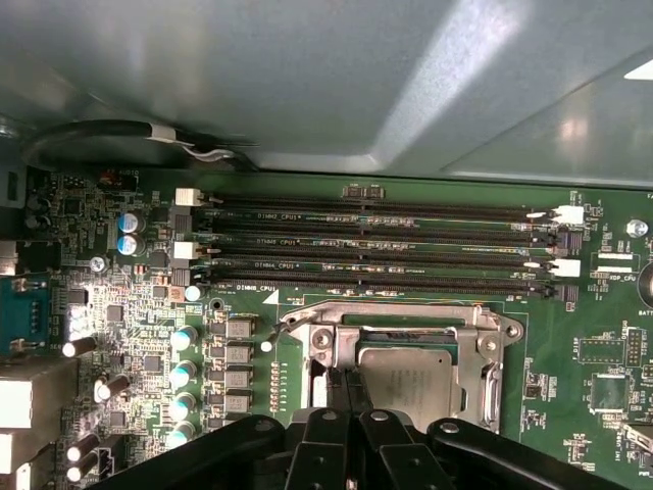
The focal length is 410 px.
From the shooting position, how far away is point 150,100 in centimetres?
10.7

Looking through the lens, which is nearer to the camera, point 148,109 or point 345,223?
point 148,109

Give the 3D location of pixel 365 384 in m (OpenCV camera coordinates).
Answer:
(0.016, 0.050, 0.153)

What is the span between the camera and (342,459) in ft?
0.30

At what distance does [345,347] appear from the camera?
16.7cm

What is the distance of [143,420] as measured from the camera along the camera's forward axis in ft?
0.57

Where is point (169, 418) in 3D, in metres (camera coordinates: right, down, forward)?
(-0.067, 0.072, 0.174)

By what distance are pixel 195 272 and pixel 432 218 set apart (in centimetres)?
10.0

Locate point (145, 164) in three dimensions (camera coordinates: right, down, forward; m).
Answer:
(-0.076, -0.037, 0.170)

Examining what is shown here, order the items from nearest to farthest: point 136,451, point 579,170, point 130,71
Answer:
point 130,71, point 579,170, point 136,451

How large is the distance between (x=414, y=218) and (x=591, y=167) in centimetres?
6.7

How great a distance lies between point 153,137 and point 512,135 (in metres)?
0.10

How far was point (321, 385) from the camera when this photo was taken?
165mm

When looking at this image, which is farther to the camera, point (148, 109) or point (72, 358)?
point (72, 358)

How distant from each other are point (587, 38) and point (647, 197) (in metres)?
0.16

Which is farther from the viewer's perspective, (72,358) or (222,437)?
(72,358)

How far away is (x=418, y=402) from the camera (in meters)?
0.17

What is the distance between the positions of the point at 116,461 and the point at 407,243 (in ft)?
0.50

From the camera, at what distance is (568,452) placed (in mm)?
177

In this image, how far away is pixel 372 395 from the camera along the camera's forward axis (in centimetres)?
16.6

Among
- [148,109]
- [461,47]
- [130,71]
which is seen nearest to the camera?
[461,47]

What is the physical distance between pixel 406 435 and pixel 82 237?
152mm

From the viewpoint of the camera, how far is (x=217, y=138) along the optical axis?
0.14 meters
